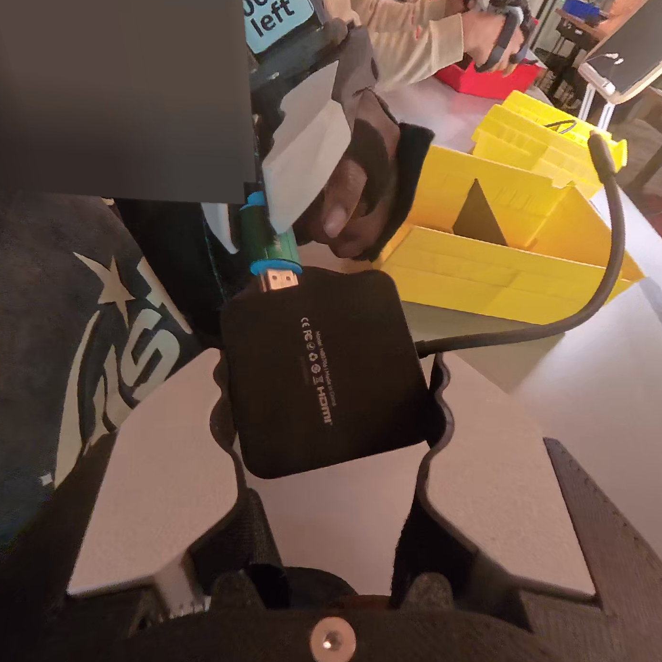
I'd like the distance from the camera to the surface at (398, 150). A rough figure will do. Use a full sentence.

The distance from the camera to the surface at (398, 150) comes out to 9 inches.

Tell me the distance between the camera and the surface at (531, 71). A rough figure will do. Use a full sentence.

Seen from the camera, the surface at (531, 71) lies at a depth of 52 inches.

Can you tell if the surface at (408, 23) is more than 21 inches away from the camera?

Yep

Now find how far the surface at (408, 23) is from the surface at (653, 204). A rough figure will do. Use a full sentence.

The surface at (653, 204) and the surface at (408, 23) sit about 106 inches from each other.

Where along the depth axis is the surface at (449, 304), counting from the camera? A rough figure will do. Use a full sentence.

The camera is separated from the surface at (449, 304) by 19 inches.

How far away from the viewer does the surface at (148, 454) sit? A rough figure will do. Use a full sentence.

In camera coordinates, the surface at (148, 454) has a depth of 3 inches.

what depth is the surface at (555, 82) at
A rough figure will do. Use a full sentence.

The surface at (555, 82) is at a depth of 168 inches.

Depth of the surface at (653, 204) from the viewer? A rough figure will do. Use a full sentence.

The surface at (653, 204) is at a depth of 107 inches.

